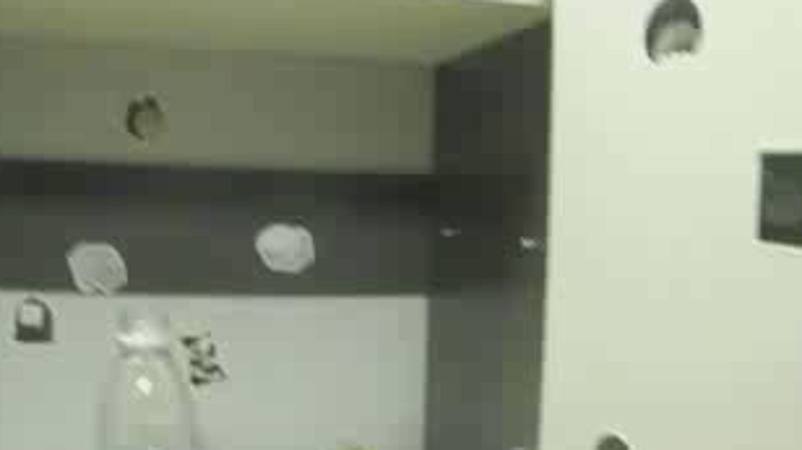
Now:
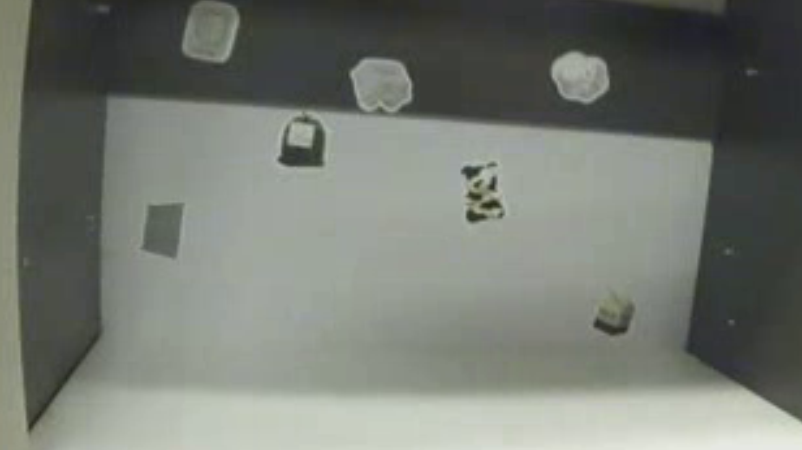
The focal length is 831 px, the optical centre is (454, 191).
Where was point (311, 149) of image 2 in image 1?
[41, 327]
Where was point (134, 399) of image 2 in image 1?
out of view
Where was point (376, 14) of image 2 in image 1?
[87, 201]
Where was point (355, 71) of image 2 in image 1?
[72, 256]
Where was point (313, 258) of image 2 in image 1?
[54, 423]
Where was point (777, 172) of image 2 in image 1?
[484, 325]
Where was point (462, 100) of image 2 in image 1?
[173, 277]
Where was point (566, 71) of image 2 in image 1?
[270, 243]
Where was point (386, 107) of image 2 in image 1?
[104, 288]
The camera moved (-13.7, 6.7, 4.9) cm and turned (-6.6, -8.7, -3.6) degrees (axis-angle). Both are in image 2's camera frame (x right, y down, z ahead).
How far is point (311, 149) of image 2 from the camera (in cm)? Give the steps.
In image 1: (41, 327)
Lens distortion: too large to triangulate
Estimated depth ≈ 60.8 cm
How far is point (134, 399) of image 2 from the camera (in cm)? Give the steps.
In image 1: out of view, so can't triangulate
Estimated depth ≈ 47.8 cm
